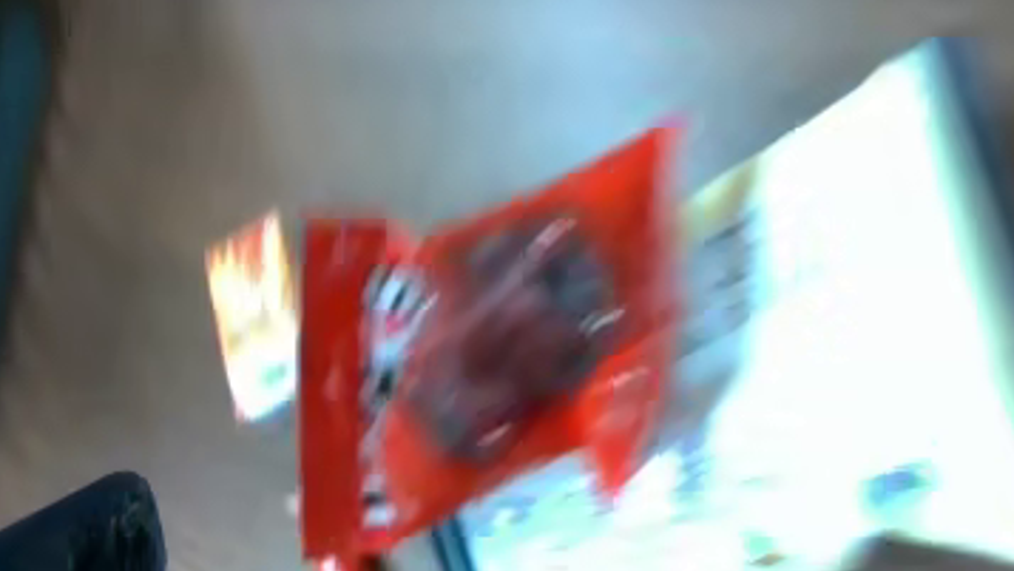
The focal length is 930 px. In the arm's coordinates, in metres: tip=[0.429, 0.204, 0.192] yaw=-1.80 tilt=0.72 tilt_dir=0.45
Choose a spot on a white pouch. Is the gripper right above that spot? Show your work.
White pouch: pixel (870, 382)
Going straight down, the gripper lands at: (902, 389)
Error right in the image ≈ -0.008 m
Error up in the image ≈ 0.001 m
Image right, in the arm's axes = (cos(yaw), sin(yaw)) = (cos(-1.80), sin(-1.80)) = (-0.227, -0.974)
Image up, in the arm's axes = (-sin(yaw), cos(yaw)) = (0.974, -0.227)
Move = error right · image right + error up · image up = -0.008 · (-0.227, -0.974) + 0.001 · (0.974, -0.227) = (0.003, 0.008) m
Goal = tip + move = (0.429, 0.204) + (0.003, 0.008) = (0.432, 0.212) m
Distance to move = √(0.003² + 0.008²) = 0.009 m
Lined up (within 0.02 m)? 0.009 < 0.02, so yes
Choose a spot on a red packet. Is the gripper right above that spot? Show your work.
Red packet: pixel (487, 342)
Going straight down, the gripper lands at: (902, 389)
Error right in the image ≈ -0.111 m
Error up in the image ≈ 0.008 m
Image right, in the arm's axes = (cos(yaw), sin(yaw)) = (cos(-1.80), sin(-1.80)) = (-0.227, -0.974)
Image up, in the arm's axes = (-sin(yaw), cos(yaw)) = (0.974, -0.227)
Move = error right · image right + error up · image up = -0.111 · (-0.227, -0.974) + 0.008 · (0.974, -0.227) = (0.033, 0.106) m
Goal = tip + move = (0.429, 0.204) + (0.033, 0.106) = (0.462, 0.310) m
Distance to move = √(0.033² + 0.106²) = 0.111 m
Lined up (within 0.02 m)? 0.111 ≥ 0.02, so no
